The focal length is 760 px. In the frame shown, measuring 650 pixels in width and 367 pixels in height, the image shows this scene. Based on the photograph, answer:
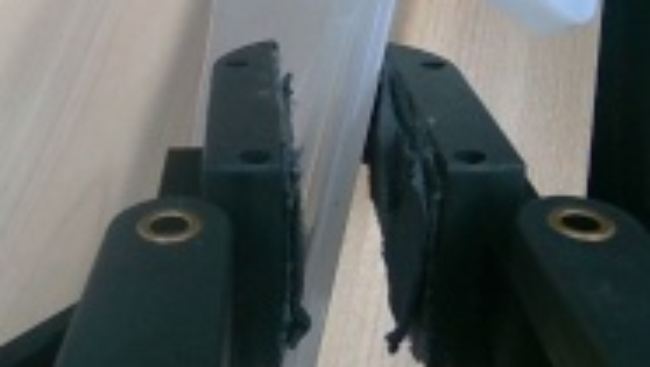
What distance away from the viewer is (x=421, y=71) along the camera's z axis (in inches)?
3.87

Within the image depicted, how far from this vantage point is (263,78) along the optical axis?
9.3 centimetres

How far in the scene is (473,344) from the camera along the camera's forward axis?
0.09 m

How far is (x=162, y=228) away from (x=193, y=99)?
0.13 m

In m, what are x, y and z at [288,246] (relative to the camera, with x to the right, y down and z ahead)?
(-0.004, 0.007, 0.083)

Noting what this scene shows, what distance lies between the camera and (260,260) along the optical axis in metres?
0.08

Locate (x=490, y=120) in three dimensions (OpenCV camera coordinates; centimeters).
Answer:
(1.9, -0.7, 8.8)

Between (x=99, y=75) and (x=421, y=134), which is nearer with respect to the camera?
(x=421, y=134)

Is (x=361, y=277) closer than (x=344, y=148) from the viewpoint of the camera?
No

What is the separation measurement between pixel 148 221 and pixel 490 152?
0.04 metres

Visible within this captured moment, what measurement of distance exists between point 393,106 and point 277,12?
0.062 ft

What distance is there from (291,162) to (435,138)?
16 mm

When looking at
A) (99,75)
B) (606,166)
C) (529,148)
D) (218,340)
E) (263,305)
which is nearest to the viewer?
(218,340)

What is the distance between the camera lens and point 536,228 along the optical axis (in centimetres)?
7.4

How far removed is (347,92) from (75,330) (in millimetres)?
46

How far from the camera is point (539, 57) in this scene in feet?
0.74

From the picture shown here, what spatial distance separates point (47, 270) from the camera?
176mm

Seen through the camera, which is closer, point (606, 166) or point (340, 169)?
point (340, 169)

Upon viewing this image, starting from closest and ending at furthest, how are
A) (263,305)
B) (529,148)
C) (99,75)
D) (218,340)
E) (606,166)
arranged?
(218,340) < (263,305) < (99,75) < (529,148) < (606,166)

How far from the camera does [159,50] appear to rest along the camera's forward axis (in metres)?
0.20

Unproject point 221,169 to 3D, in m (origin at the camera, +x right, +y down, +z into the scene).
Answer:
(-0.011, -0.002, 0.078)

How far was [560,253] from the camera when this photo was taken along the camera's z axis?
7.1 centimetres
